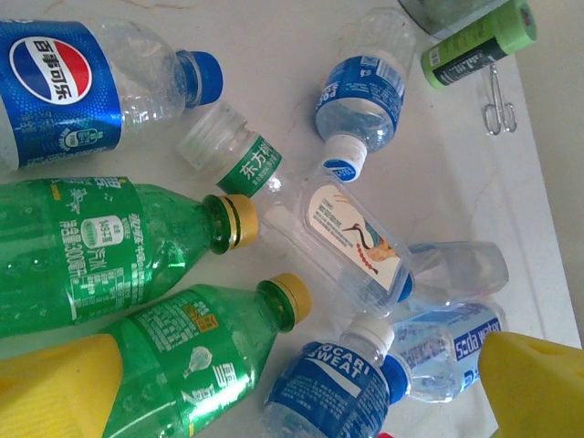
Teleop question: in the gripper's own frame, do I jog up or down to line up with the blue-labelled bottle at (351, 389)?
down

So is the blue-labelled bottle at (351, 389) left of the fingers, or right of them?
right

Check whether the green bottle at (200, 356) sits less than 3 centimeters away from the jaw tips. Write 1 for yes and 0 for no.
0

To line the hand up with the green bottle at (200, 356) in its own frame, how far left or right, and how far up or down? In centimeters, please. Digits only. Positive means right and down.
-4.0, 4.3

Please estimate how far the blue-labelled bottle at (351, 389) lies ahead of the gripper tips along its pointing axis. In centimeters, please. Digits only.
6.4

